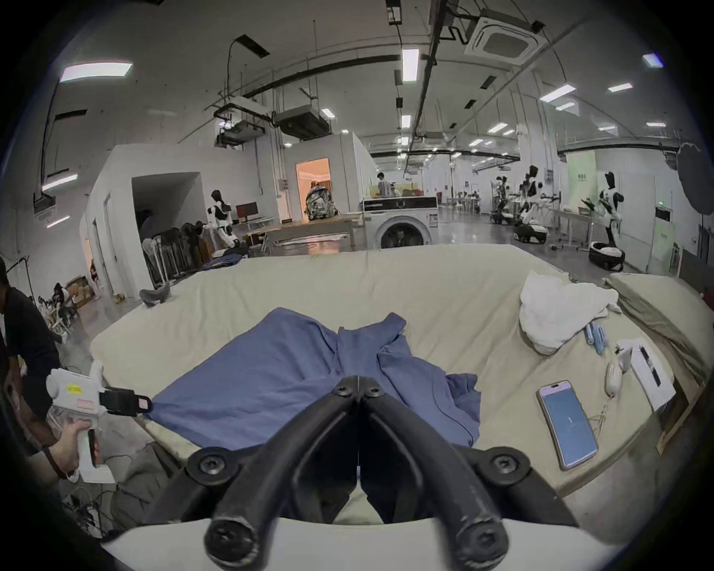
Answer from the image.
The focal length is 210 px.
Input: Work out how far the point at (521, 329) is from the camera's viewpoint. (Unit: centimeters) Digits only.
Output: 37.1
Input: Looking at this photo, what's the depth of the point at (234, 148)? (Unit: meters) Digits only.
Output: 4.896
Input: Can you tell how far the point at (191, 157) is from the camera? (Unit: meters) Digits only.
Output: 3.417
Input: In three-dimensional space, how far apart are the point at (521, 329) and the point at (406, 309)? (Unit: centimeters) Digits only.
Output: 29.0
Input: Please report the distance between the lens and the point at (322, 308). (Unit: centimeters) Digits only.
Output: 58.8
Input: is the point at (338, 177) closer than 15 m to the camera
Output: yes
